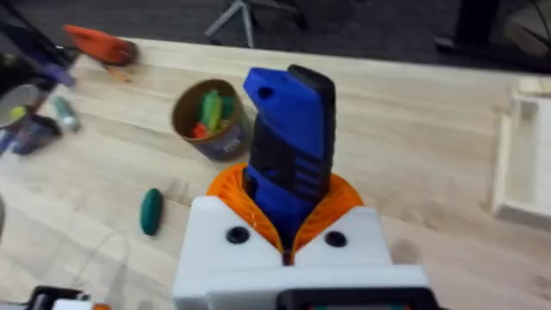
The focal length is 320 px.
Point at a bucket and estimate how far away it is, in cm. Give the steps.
Location: (222, 145)
Edges: (185, 91), (244, 149)
Size in pixels = √((244 - 185)² + (149 - 91)²) = 83 px
Physical size ≈ 16.2 cm
Distance = focal length · physical size / size in pixels = 320 · 16.2 / 83 = 62.5 cm
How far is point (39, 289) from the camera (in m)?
0.381
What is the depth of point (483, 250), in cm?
44.4
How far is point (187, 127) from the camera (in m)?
0.622
